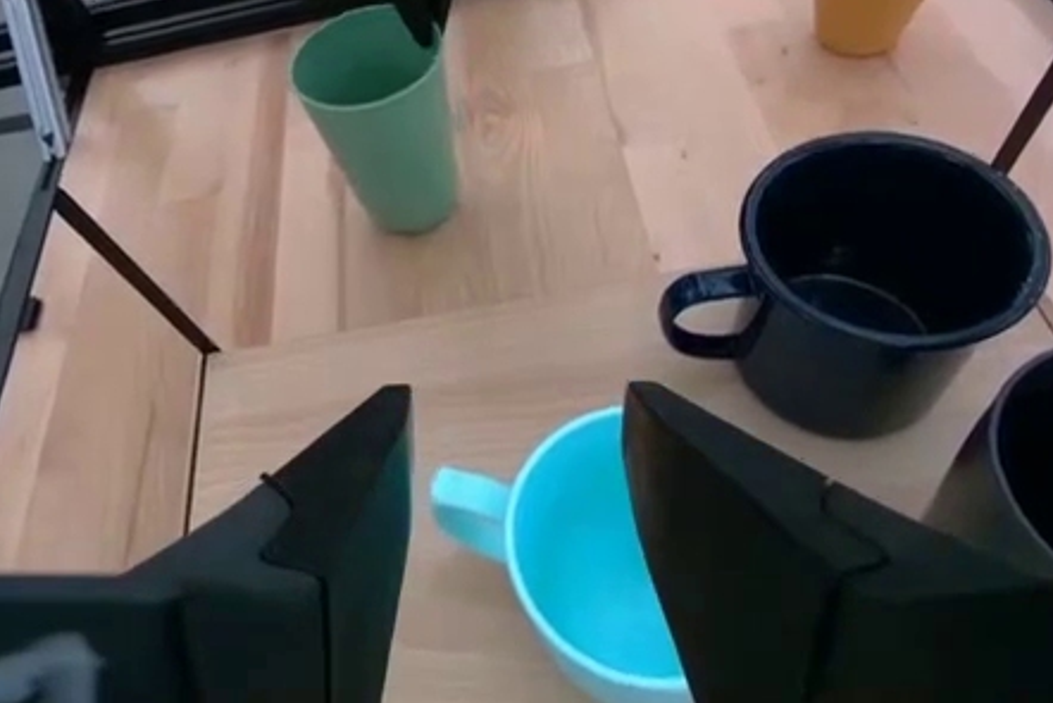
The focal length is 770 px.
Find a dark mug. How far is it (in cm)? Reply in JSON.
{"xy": [896, 268], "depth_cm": 34.4}
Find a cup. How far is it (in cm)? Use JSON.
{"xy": [368, 77], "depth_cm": 45.7}
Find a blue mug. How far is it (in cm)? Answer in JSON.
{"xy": [551, 525], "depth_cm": 27.3}
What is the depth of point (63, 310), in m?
0.517
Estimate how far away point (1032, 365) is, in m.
0.199
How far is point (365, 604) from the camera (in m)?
0.074
